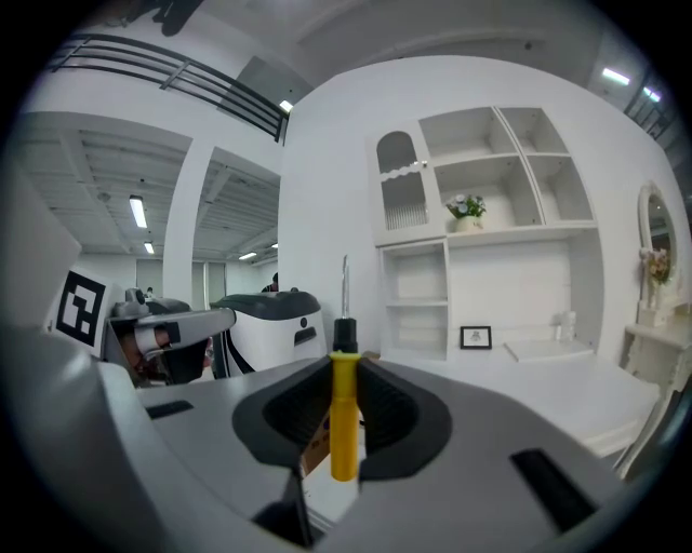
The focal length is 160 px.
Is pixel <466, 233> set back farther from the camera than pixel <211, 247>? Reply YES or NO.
NO.

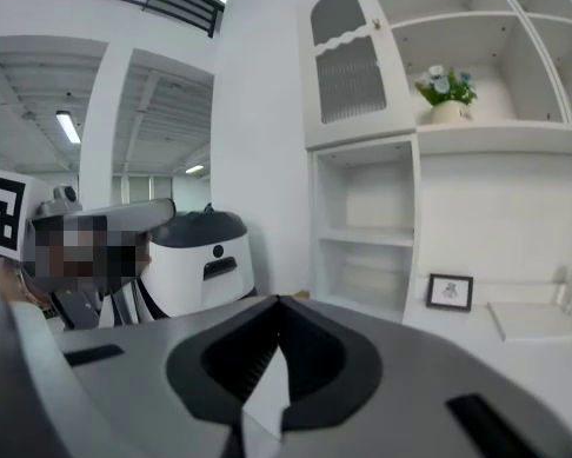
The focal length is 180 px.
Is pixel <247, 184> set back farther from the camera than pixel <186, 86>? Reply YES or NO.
NO.

